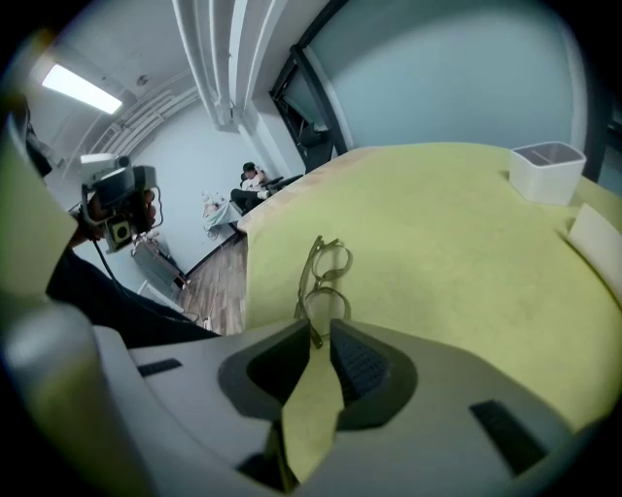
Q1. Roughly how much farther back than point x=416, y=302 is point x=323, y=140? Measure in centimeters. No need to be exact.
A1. Subtracting the depth of point x=416, y=302 from that of point x=323, y=140 gives 93 centimeters.

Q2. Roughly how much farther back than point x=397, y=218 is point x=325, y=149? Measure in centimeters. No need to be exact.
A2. Subtracting the depth of point x=397, y=218 from that of point x=325, y=149 gives 85 centimeters.

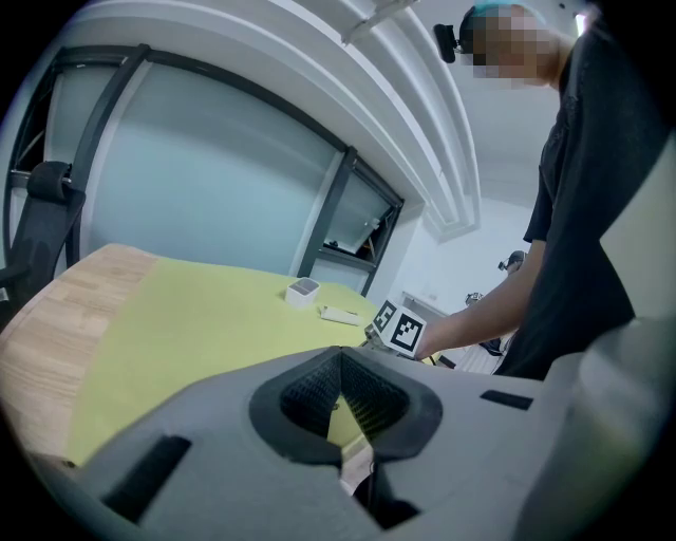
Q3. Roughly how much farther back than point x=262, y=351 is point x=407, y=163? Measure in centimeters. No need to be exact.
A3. Subtracting the depth of point x=262, y=351 from that of point x=407, y=163 gives 84 centimeters.

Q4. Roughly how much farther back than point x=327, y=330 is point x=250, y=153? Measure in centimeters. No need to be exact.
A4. Subtracting the depth of point x=327, y=330 from that of point x=250, y=153 gives 28 centimeters.

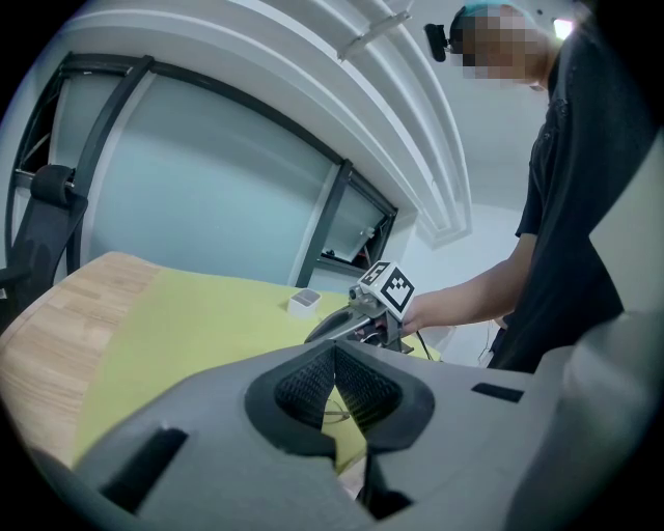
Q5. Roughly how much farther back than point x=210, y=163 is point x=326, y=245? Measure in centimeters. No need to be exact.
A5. Subtracting the depth of point x=210, y=163 from that of point x=326, y=245 gives 92 centimeters.

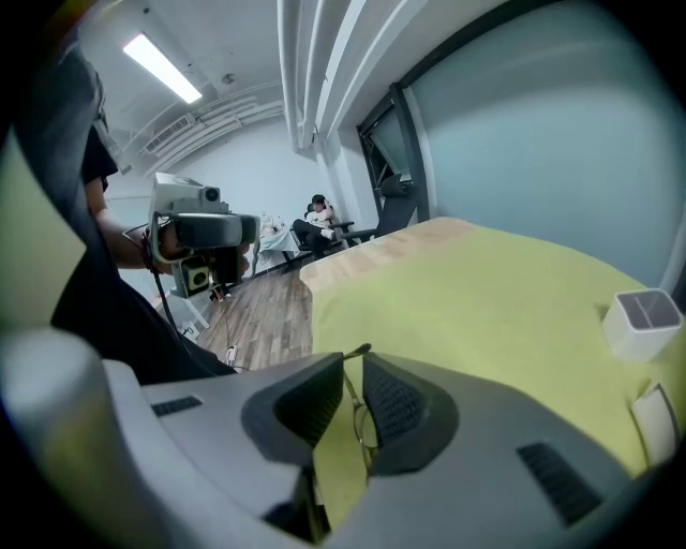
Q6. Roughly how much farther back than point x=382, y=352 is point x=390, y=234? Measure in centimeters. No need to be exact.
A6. Subtracting the depth of point x=382, y=352 from that of point x=390, y=234 gives 49 centimeters.

